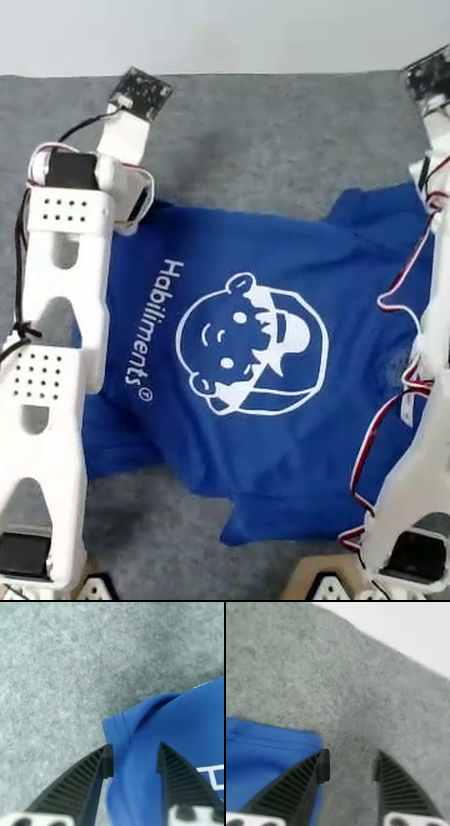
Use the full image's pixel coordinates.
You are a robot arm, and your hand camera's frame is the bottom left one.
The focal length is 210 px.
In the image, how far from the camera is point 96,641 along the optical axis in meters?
0.17

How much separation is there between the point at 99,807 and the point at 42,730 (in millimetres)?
77

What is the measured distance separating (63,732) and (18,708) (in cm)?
4.5

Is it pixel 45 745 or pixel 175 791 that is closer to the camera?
pixel 175 791

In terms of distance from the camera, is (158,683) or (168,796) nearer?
(168,796)

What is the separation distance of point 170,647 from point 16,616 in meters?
0.13

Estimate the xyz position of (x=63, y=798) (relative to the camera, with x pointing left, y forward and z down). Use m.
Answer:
(0.020, 0.088, 0.034)

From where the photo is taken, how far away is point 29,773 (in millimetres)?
179

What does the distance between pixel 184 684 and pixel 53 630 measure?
11.3cm

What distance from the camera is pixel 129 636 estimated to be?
16.3 centimetres

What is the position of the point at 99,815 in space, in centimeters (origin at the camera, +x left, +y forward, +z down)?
(1.0, 16.6, 8.0)

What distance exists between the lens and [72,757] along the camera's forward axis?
17.2 centimetres

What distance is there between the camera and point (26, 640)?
0.18 metres

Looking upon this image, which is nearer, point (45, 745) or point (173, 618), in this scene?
point (173, 618)

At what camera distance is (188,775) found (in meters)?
0.10

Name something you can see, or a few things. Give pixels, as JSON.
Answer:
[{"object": "blue shirt", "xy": [200, 733]}]

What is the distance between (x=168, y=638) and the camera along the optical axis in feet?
0.51

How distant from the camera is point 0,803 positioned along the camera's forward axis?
184mm
